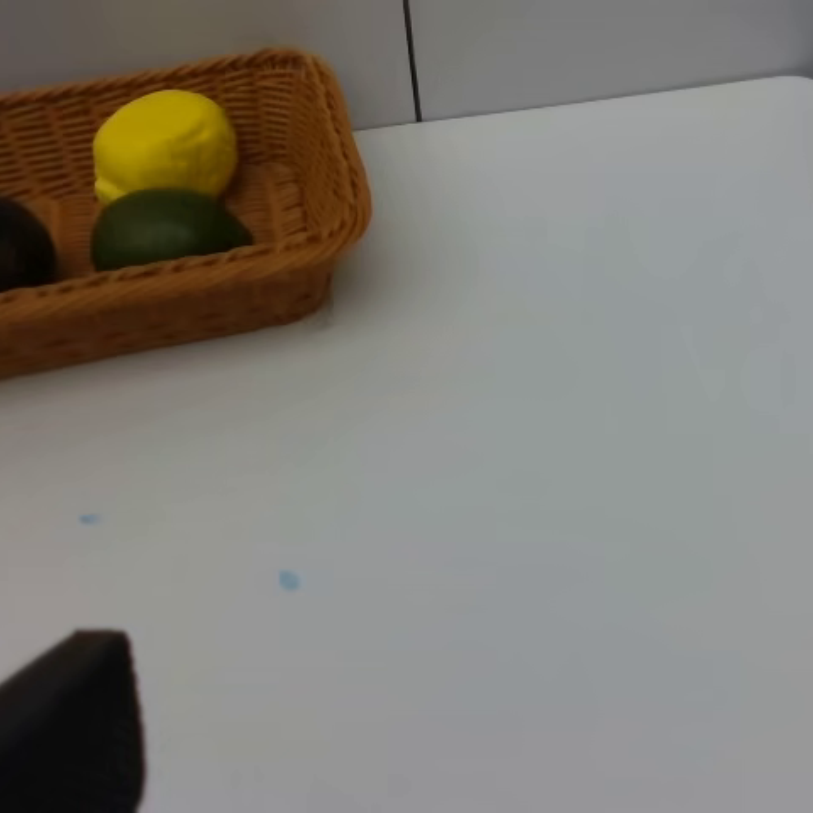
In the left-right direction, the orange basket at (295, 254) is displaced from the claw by 94 millimetres left.
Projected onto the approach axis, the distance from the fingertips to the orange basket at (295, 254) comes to 363 millimetres.
